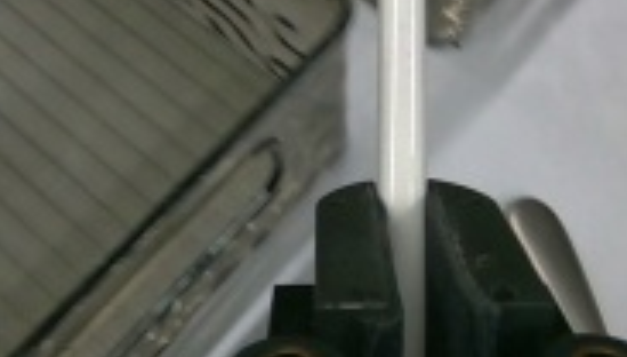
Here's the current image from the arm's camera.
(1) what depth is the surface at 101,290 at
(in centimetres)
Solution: About 15.7 cm
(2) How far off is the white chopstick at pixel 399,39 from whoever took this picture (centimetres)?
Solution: About 9.5 cm
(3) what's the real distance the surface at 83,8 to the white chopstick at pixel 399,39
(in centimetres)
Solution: About 20.0 cm
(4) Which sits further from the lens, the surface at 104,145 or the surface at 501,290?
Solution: The surface at 104,145
